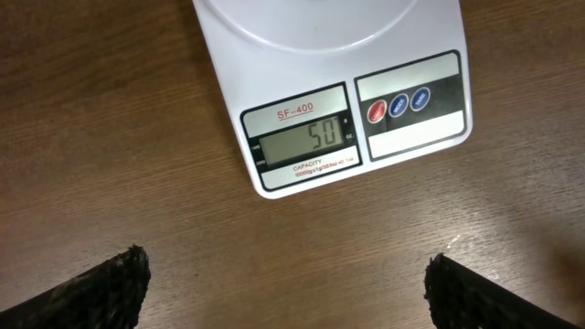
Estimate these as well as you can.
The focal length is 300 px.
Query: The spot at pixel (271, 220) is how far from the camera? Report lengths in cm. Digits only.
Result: 21.8
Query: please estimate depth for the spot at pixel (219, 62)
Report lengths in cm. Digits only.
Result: 17.6
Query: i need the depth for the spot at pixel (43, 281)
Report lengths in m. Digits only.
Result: 0.217
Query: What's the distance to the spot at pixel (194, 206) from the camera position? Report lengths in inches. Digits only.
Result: 8.4
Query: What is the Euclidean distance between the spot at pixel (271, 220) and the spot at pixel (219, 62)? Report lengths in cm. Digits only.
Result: 11.4
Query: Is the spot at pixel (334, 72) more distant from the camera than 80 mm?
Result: Yes.
